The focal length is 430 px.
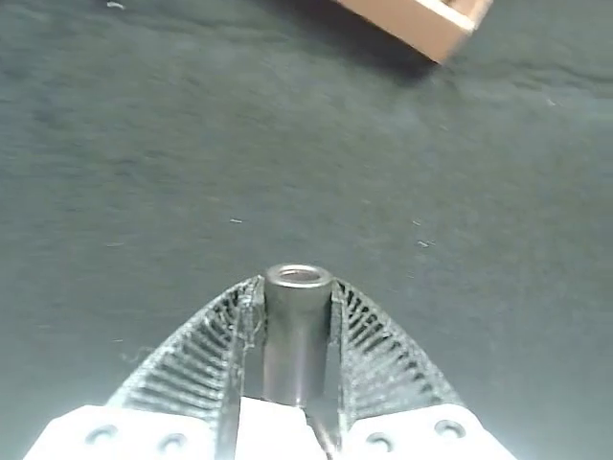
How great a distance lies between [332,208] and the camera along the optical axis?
0.851ft

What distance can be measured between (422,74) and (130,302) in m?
0.22

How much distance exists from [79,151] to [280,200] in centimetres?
11.5

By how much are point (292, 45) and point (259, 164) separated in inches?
2.98

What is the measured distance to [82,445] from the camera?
7.1cm

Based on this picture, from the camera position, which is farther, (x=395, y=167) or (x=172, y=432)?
(x=395, y=167)

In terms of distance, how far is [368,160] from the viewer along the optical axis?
26.4 cm

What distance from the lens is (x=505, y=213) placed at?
271mm

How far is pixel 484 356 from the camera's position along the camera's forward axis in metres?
0.26

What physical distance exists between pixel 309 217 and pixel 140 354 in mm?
121

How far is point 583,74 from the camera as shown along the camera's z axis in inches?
11.19

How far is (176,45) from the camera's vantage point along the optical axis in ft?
0.84

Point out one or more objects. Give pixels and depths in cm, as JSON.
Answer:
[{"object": "box", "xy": [412, 20], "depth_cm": 24.5}, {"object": "dark sleeve", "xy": [296, 332], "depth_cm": 12.3}]

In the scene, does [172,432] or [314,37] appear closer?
[172,432]

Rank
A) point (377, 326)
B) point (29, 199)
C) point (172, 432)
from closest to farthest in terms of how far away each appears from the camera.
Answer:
point (172, 432)
point (377, 326)
point (29, 199)

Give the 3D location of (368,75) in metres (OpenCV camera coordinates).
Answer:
(0.040, -0.091, 0.268)

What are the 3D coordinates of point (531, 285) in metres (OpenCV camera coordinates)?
(0.140, 0.038, 0.269)

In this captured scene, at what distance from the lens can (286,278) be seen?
0.410ft
